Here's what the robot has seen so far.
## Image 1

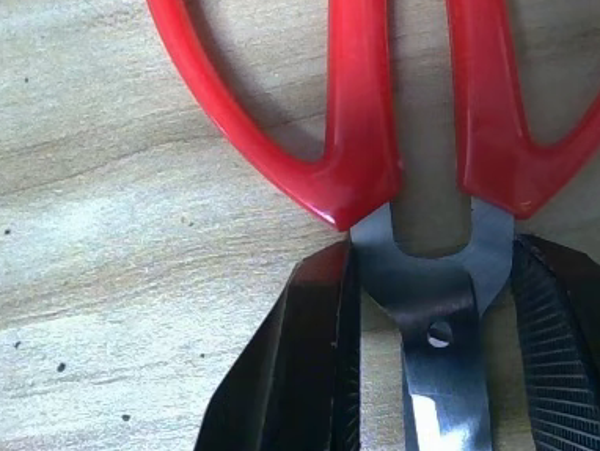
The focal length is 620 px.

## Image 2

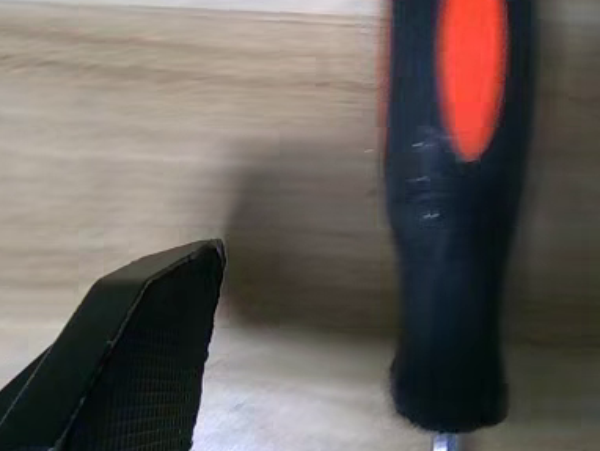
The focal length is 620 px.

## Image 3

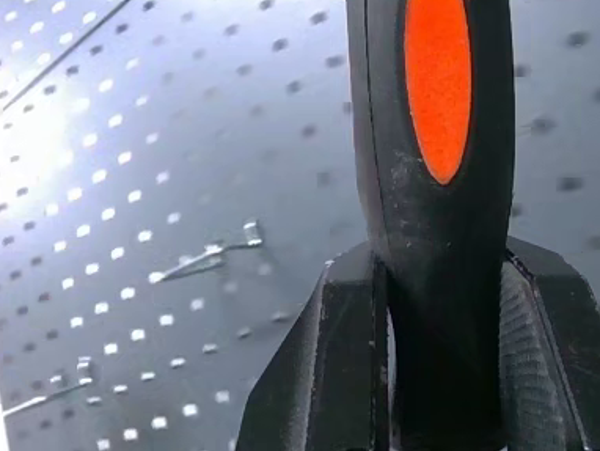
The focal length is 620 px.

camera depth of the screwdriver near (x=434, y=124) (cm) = 8.1
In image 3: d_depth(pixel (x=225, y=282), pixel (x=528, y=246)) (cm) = 24.1
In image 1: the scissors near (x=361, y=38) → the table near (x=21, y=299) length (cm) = 7.5
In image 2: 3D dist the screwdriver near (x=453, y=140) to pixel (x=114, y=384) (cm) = 5.8
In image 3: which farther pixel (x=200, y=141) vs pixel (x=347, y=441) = pixel (x=200, y=141)
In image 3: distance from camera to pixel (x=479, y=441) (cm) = 8.7
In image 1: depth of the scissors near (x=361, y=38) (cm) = 9.8
